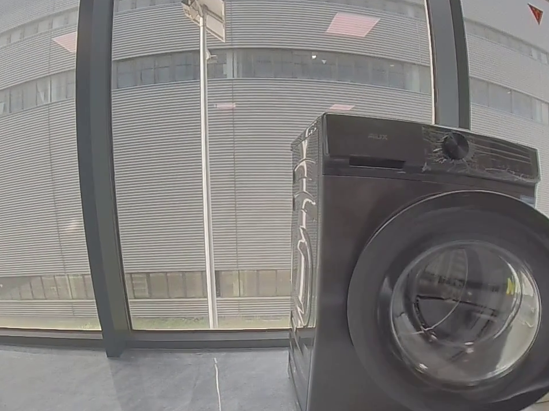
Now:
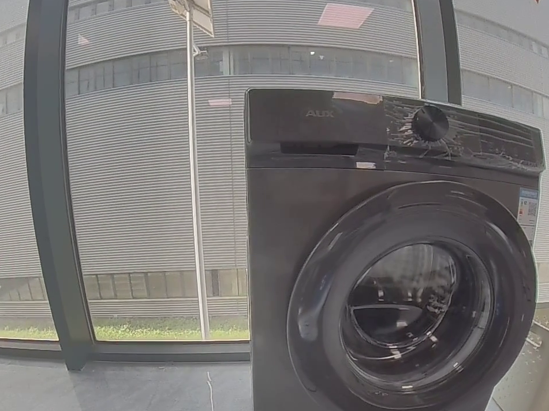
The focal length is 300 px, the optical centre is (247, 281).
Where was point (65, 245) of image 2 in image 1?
[110, 237]
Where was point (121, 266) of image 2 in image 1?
[162, 258]
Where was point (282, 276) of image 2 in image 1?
[343, 260]
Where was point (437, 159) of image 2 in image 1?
[459, 174]
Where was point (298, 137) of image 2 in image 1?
[362, 154]
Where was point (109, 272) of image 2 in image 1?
[150, 263]
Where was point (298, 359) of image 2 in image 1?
[354, 327]
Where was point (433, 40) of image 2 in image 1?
[447, 62]
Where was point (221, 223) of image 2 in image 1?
[258, 220]
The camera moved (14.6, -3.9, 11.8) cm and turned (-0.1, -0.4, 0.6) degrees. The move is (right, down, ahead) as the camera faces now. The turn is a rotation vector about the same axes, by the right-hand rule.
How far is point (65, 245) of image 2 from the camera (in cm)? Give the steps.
Same point in image 1: (110, 237)
Lens distortion: too large to triangulate
Depth ≈ 105.4 cm
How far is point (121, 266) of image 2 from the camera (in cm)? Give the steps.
Same point in image 1: (162, 258)
Lens distortion: too large to triangulate
Depth ≈ 115.5 cm
